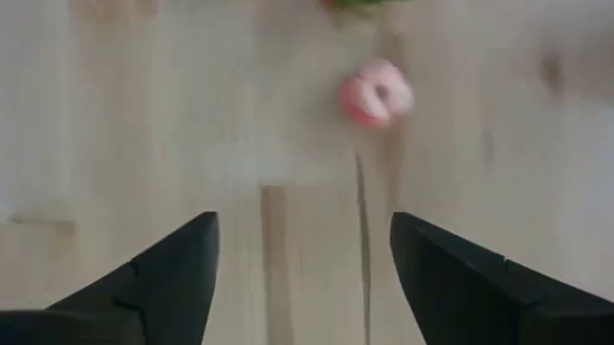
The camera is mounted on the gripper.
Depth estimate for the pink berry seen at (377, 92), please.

5.8 inches

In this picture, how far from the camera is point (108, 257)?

6.8 inches

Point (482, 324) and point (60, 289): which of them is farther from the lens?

point (60, 289)

